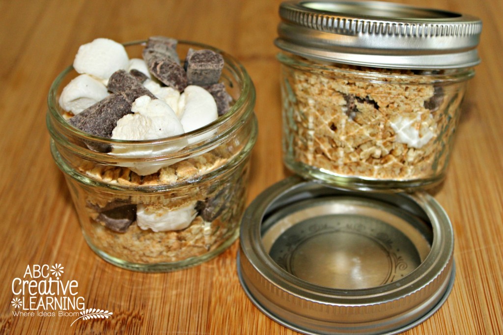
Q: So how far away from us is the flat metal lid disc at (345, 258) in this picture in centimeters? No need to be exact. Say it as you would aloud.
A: twenty-nine centimetres
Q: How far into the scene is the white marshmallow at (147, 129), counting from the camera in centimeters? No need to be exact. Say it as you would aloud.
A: twenty-six centimetres
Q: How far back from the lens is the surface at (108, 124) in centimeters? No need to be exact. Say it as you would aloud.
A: twenty-six centimetres
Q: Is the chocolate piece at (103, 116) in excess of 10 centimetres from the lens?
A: yes
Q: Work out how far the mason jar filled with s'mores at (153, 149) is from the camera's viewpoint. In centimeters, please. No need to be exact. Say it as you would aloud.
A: twenty-five centimetres
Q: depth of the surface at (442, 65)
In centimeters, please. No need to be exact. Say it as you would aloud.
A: twenty-seven centimetres
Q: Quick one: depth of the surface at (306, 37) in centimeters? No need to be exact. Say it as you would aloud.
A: twenty-eight centimetres
